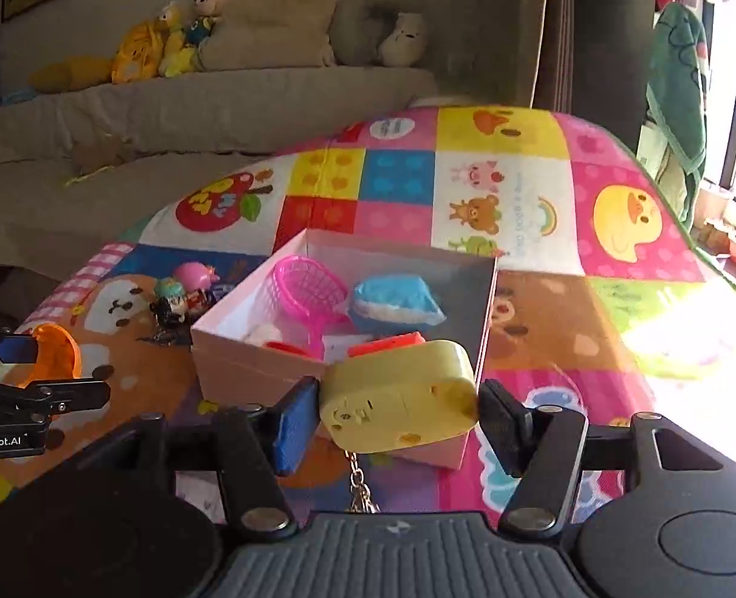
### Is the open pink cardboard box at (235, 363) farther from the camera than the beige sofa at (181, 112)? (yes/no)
no

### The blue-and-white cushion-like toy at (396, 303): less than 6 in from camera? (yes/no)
no

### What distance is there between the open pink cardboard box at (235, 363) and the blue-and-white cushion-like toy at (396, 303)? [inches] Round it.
roughly 5 in

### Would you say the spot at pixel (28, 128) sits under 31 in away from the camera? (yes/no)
no

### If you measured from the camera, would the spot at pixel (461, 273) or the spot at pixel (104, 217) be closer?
the spot at pixel (461, 273)

